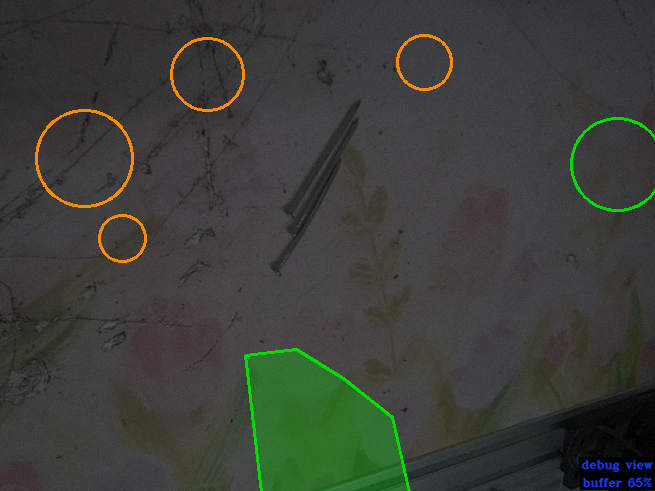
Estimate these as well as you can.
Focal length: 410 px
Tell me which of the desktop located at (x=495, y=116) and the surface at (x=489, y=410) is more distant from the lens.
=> the surface at (x=489, y=410)
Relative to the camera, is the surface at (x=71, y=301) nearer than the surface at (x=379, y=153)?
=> yes
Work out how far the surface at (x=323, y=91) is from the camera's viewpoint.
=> 0.24m
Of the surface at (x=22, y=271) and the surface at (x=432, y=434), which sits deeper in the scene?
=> the surface at (x=432, y=434)
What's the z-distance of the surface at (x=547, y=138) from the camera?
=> 0.32m
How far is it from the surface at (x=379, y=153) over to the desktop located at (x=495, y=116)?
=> 0.09m
